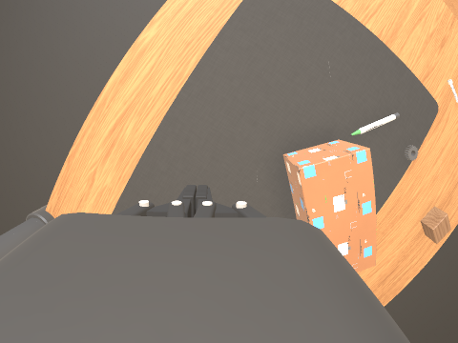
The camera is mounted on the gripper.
Find the left/right offset of the bolt at pixel (452, 88) relative to the tips of the gripper. right by 406 mm
Where do I need to move, side to side and up and down, to be pointing at the pen at pixel (376, 124)? right by 231 mm, up by 52 mm
How far do I shift left or right to line up with the cube at pixel (436, 224)? right by 371 mm
Depth estimate for the gear at pixel (411, 152), please. 275 mm
How should I move, left or right, to get my gripper in line with the gear at pixel (411, 152)? right
